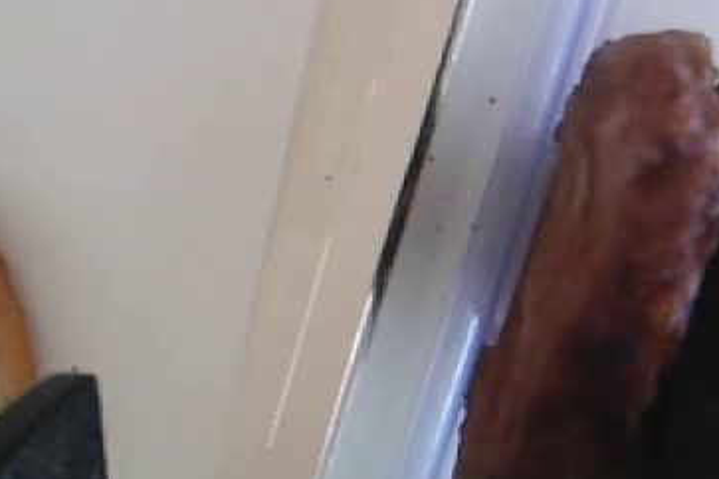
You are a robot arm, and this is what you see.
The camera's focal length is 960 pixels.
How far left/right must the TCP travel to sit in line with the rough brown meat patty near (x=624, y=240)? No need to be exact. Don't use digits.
Right: three centimetres.
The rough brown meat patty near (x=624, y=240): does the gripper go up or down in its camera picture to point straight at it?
Up.
